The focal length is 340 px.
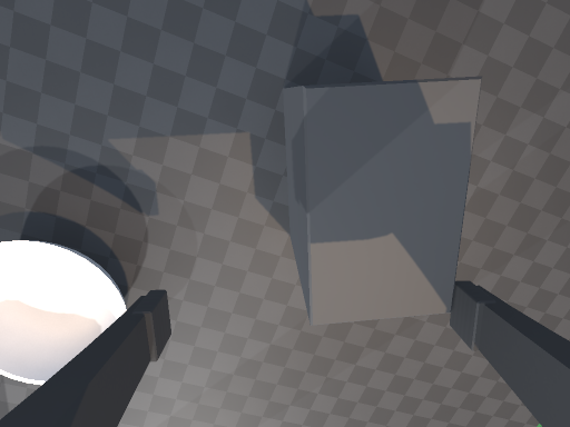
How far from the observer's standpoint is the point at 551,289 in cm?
22.7

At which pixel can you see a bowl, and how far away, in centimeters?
(50,307), 19.9 centimeters

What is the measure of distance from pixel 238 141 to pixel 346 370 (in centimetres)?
17.1

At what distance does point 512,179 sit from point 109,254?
235mm

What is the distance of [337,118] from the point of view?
98mm

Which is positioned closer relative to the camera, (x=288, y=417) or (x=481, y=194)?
(x=481, y=194)

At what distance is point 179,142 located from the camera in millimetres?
177

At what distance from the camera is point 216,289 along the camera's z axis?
0.681 ft

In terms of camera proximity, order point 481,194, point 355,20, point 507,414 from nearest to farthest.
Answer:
point 355,20
point 481,194
point 507,414

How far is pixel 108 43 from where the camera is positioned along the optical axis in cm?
16.0

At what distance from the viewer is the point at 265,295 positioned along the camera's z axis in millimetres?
211

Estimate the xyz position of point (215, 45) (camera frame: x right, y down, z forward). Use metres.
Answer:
(-0.033, -0.080, 0.163)

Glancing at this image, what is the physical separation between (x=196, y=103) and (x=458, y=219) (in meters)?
0.130

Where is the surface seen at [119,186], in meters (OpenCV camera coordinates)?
(-0.088, -0.015, 0.182)

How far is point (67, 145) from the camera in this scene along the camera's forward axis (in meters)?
0.173

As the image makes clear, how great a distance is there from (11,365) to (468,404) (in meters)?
0.302

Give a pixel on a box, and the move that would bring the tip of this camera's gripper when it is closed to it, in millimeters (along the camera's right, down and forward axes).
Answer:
(379, 194), offset (20, -41, -19)

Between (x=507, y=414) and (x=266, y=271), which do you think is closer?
(x=266, y=271)

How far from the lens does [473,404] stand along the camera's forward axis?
10.10 inches
